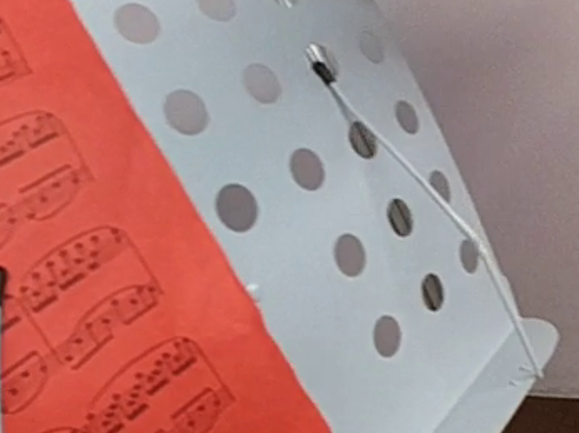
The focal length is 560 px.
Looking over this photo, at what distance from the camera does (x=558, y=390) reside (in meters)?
0.891

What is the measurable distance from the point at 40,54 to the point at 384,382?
200 mm

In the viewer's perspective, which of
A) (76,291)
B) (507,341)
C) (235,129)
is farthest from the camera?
(507,341)

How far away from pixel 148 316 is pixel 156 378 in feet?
0.070

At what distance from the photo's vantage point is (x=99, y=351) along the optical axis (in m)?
0.173

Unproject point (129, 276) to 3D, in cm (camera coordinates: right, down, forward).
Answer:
(-5.5, 2.0, 18.6)

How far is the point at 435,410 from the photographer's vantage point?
266 mm

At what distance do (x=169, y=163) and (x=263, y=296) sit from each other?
0.064m

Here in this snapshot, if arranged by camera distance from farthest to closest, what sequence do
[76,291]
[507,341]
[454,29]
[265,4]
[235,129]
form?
[454,29] > [507,341] > [265,4] > [235,129] > [76,291]

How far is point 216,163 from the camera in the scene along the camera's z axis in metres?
0.223

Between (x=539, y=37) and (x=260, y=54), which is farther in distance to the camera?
(x=539, y=37)

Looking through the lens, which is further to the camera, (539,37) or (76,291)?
(539,37)

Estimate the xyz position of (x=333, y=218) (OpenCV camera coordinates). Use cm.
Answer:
(2.0, 0.1, 25.2)

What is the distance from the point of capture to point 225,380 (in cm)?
19.7

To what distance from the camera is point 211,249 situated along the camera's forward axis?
0.678 feet

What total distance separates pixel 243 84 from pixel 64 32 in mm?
80

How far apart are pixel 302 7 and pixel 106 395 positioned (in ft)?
0.666

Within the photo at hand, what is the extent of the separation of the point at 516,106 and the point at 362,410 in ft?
1.997

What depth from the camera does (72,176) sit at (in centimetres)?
18.3

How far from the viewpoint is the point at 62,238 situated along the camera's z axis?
0.576ft

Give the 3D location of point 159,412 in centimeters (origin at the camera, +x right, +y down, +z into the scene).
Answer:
(-4.4, 6.6, 18.0)

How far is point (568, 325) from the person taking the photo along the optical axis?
2.715 ft
